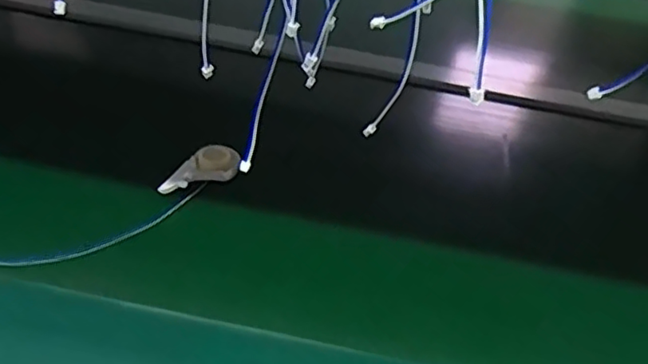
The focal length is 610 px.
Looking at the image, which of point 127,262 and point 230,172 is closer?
point 127,262

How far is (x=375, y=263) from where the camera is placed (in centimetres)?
59.2

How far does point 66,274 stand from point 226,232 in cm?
13.6

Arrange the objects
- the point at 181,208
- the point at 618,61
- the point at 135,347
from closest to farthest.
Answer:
1. the point at 135,347
2. the point at 181,208
3. the point at 618,61

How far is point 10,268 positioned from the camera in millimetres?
491

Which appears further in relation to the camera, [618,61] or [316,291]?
[618,61]

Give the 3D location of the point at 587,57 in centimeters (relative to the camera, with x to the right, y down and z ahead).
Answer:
(54.7, -25.9, 127.3)

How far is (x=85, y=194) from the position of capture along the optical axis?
97.1 cm

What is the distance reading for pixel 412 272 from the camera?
593 millimetres

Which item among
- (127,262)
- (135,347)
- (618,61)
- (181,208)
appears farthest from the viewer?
(618,61)

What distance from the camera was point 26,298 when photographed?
458 mm

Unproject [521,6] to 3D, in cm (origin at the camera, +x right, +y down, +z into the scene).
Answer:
(42.5, -37.7, 132.1)

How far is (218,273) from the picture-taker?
53.9 cm

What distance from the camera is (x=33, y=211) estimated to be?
3.085ft

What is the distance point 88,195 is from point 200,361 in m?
0.623

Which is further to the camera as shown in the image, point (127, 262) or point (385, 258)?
point (385, 258)

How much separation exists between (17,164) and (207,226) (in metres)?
0.474

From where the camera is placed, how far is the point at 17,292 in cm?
46.4

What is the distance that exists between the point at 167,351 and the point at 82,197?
0.610 metres

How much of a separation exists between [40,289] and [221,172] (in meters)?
0.195

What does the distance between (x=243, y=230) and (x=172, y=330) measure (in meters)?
0.132

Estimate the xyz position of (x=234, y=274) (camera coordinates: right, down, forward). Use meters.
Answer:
(-0.080, 0.082, 0.545)

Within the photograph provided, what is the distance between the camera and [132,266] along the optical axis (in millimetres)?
516
